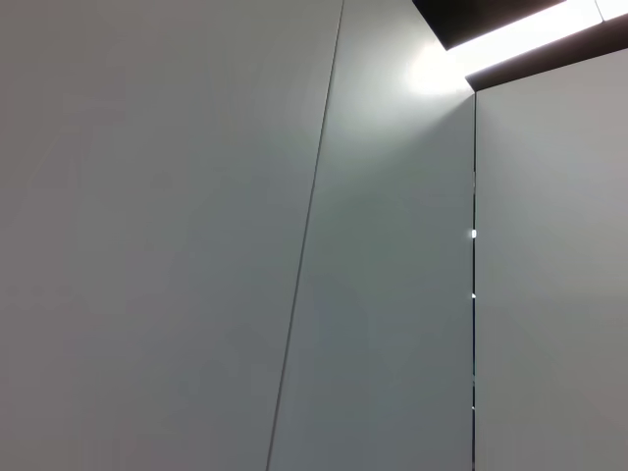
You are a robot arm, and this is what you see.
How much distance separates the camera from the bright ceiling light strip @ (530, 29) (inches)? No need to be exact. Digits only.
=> 82
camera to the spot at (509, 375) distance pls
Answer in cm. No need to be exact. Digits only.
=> 87
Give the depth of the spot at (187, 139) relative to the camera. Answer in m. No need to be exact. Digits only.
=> 0.45
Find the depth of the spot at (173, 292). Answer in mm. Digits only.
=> 424
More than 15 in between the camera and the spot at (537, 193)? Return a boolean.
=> true
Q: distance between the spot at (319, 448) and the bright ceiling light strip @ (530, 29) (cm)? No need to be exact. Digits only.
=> 193
